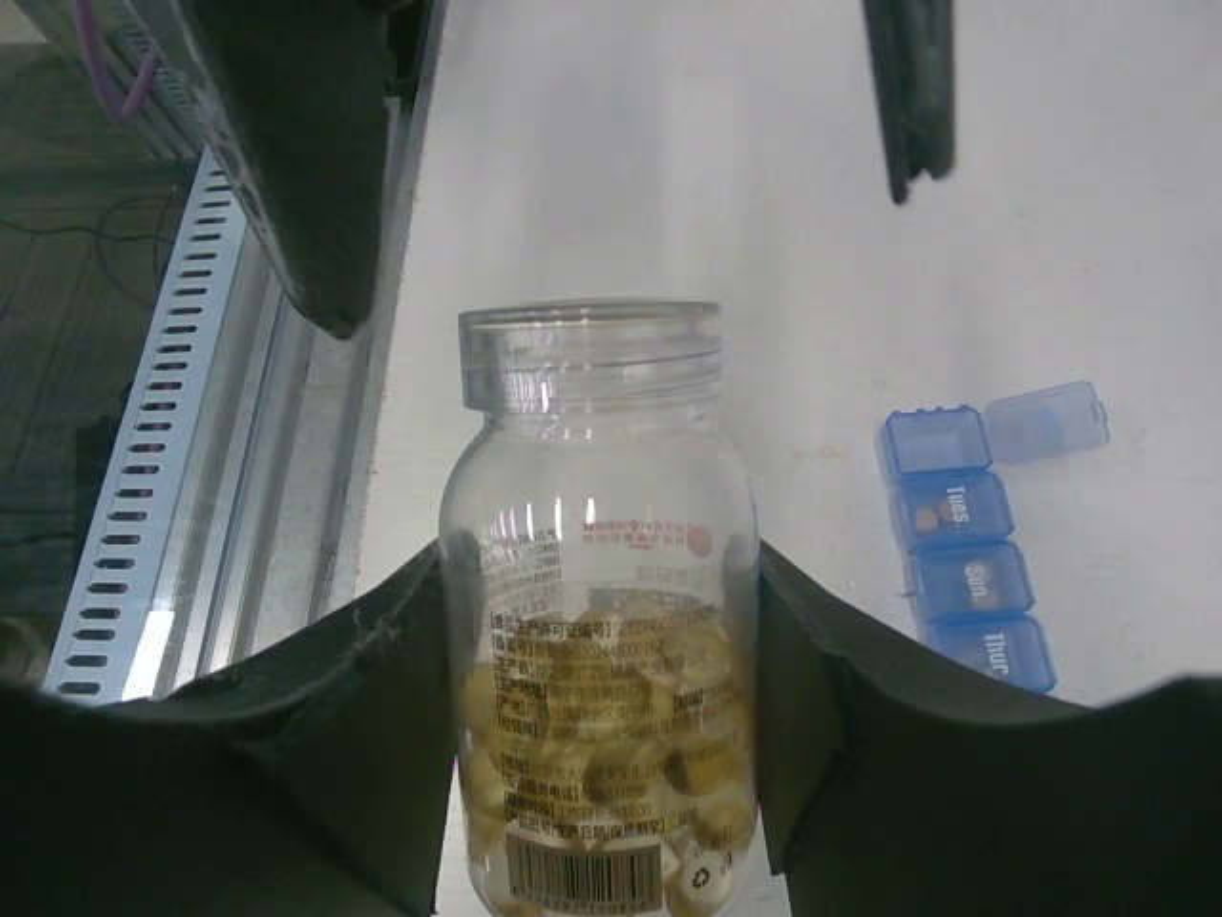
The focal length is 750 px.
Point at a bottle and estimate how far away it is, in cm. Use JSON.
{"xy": [600, 543], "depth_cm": 9.9}
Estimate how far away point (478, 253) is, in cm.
36.9
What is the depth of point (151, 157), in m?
0.927
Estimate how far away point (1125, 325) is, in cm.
33.5
